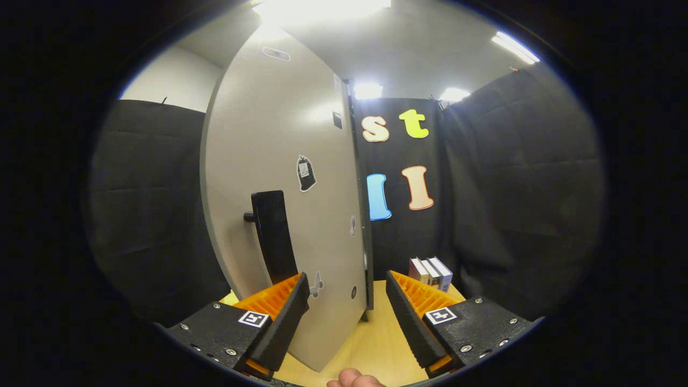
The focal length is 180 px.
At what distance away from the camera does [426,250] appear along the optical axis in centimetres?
103.8

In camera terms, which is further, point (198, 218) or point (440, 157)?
point (440, 157)

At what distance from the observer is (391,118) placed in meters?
1.063

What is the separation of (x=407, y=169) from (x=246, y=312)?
1.112 metres

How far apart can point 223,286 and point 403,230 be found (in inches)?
51.46

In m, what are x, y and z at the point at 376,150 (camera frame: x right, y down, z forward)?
(0.169, -0.356, 1.051)

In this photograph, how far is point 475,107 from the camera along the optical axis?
28.99 inches

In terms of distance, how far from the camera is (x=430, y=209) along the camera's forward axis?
104.6 cm

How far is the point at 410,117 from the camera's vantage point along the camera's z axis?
106.7cm

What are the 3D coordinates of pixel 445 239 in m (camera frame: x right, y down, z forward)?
(0.651, 0.307, 1.046)

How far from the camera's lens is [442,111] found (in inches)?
41.30

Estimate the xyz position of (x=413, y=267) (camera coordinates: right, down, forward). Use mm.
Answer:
(245, 293, 599)

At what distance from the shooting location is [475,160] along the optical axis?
2.803 feet

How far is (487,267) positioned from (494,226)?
0.302 m

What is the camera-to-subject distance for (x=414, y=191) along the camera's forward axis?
1045 millimetres

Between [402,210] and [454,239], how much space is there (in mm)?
444

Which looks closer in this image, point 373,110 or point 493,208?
point 493,208

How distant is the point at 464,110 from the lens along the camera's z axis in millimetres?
847

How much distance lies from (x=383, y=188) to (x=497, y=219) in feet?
2.390

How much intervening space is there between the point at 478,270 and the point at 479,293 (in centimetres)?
19.4

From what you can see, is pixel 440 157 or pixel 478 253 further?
pixel 440 157
